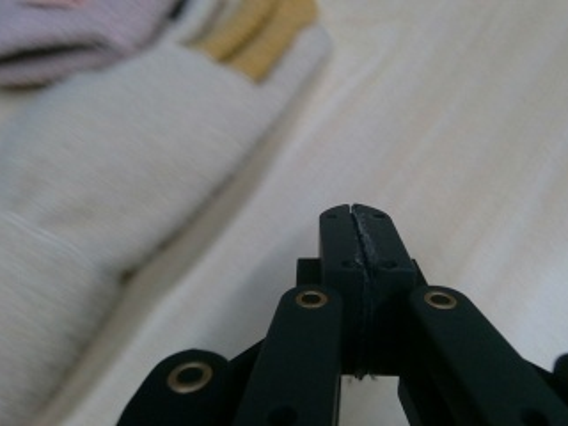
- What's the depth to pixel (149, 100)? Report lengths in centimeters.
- About 14.3cm.
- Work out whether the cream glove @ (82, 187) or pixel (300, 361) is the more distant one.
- The cream glove @ (82, 187), it's more distant.
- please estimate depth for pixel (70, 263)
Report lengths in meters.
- The camera is 0.133m from pixel (70, 263).
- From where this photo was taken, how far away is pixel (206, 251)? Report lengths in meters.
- Approximately 0.137m.
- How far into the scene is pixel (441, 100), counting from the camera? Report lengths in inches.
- About 6.3in from the camera.
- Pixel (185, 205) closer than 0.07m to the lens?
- Nope.
